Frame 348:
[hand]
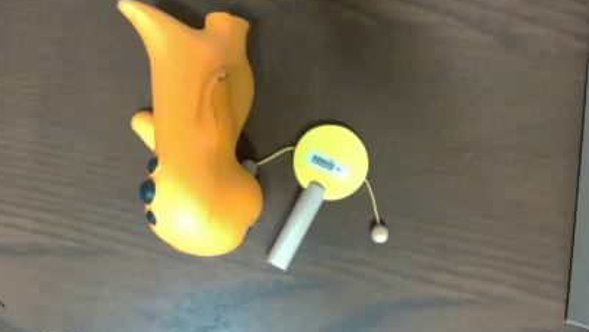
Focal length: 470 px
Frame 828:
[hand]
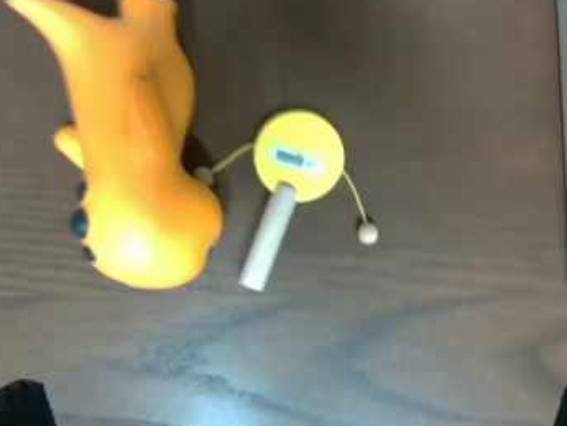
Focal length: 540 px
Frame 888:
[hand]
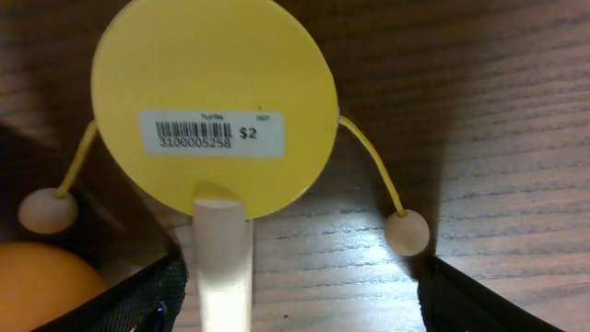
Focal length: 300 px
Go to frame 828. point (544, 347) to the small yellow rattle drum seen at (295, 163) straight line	18.2 cm
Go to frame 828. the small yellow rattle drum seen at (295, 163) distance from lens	29.5 cm
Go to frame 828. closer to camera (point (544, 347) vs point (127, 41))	Point (127, 41)
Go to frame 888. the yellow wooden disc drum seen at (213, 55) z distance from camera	5.4 cm
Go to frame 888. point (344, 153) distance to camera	7.5 cm
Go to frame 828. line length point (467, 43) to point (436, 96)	3.6 cm
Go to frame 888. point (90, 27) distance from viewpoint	6.1 cm
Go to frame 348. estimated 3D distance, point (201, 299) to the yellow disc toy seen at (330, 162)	12.4 cm
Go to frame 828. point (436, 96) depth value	30.9 cm
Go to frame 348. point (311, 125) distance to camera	32.6 cm
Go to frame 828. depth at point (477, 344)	30.7 cm
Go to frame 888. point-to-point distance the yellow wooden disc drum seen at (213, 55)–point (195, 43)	0.3 cm
